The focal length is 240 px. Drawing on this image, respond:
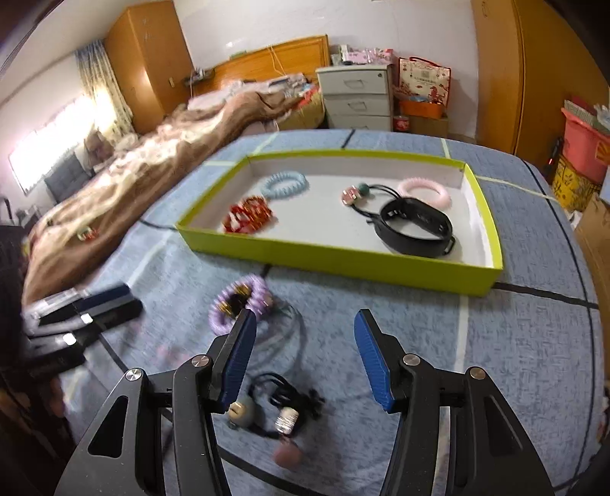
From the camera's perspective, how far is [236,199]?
10.79 inches

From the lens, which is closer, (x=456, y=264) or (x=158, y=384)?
(x=158, y=384)

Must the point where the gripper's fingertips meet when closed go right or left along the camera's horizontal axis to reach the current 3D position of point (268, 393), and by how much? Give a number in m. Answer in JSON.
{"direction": "left", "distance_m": 0.022}

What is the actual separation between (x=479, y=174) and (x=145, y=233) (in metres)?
0.450

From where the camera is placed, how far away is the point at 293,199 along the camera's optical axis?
0.248m

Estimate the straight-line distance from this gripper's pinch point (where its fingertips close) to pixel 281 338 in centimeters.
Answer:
3.0

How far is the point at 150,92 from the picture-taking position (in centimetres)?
142.7

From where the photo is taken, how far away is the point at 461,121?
1.178 m

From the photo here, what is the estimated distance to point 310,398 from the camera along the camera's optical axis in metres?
0.116

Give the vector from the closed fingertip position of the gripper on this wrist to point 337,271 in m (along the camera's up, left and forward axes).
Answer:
(0.026, -0.023, 0.037)

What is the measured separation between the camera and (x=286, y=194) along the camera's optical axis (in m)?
0.251

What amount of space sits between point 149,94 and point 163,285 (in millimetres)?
2373

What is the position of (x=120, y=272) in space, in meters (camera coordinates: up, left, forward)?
(-0.021, 0.231, 0.229)

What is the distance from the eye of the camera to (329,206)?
0.227 meters

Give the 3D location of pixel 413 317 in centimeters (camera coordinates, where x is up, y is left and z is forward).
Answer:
(-4.0, -7.2, 13.8)

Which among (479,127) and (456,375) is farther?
(479,127)

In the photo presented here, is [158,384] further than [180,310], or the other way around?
[180,310]

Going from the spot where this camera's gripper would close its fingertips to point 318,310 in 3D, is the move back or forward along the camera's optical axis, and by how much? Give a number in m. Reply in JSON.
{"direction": "forward", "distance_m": 0.028}

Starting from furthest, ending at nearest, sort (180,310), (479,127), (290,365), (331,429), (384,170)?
(479,127)
(384,170)
(180,310)
(290,365)
(331,429)

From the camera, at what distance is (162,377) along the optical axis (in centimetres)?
6.7

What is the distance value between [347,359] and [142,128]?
287.2 centimetres

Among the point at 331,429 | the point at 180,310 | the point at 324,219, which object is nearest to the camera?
the point at 331,429

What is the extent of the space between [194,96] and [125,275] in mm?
2436

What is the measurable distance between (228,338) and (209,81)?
2.447 meters

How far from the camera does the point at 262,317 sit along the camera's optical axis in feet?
0.522

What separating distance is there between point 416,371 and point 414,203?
5.87 inches

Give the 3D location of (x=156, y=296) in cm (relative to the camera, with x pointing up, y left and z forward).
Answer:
(-3.9, 14.4, 19.6)
